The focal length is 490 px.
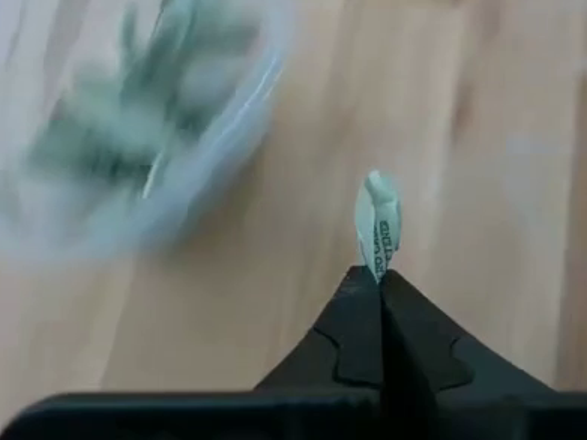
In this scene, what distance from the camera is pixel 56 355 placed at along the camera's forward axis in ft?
0.530

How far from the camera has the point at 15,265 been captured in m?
0.170

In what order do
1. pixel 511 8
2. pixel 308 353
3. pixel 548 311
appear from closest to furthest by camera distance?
pixel 308 353, pixel 548 311, pixel 511 8

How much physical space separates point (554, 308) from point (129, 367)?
139 millimetres

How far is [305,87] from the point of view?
0.178m

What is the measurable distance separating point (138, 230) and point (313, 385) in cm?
12.2

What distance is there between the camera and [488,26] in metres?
0.181

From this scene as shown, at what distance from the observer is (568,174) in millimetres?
166

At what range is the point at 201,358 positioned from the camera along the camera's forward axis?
15.8 centimetres

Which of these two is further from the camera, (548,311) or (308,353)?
(548,311)

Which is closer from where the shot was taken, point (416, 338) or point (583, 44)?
point (416, 338)

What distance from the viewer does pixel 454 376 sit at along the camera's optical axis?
0.061m

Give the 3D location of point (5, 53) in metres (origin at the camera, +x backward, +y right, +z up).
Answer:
(-0.190, -0.108, 0.063)

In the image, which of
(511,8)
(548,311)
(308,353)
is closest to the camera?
(308,353)

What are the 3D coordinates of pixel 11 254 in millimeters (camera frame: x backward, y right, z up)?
(-171, -94, -11)

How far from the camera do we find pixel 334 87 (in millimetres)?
178

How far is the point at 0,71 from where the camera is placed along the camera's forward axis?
0.188 metres

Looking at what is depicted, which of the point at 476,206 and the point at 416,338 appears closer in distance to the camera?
the point at 416,338

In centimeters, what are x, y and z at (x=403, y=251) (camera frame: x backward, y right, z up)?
(-16.3, 3.7, -1.1)

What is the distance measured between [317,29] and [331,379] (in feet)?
0.499

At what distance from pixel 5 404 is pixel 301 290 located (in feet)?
0.321

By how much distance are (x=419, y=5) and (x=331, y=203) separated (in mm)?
87
